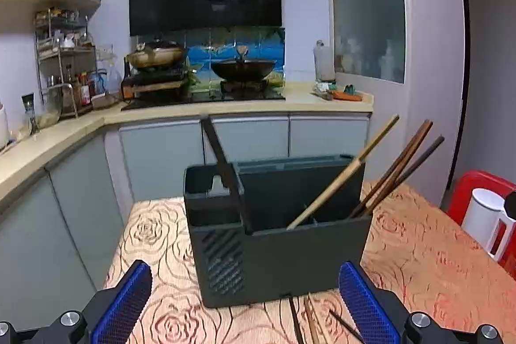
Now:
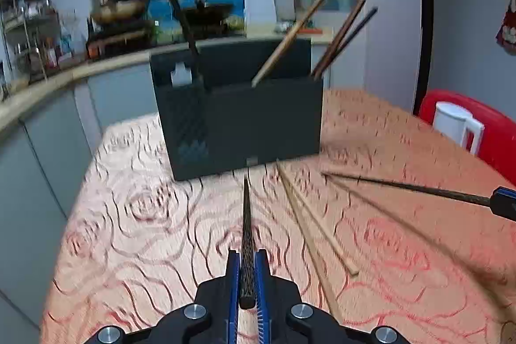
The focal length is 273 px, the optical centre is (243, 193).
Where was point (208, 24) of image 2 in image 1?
[247, 80]
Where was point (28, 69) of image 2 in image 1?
[59, 104]
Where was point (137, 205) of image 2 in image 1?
[163, 329]
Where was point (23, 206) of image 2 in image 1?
[42, 258]
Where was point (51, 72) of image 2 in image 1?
[83, 111]
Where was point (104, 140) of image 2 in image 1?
[130, 223]
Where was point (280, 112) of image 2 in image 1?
[321, 253]
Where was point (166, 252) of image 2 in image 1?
out of view
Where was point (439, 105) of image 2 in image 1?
[475, 193]
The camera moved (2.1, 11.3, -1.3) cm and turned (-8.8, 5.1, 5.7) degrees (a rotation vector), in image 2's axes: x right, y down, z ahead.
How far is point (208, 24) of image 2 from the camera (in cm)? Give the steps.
Same point in image 1: (247, 80)
Lens distortion: too large to triangulate
Estimated depth ≈ 115.9 cm
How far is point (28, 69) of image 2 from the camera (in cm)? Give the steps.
Same point in image 1: (59, 104)
Lens distortion: too large to triangulate
Estimated depth ≈ 91.5 cm
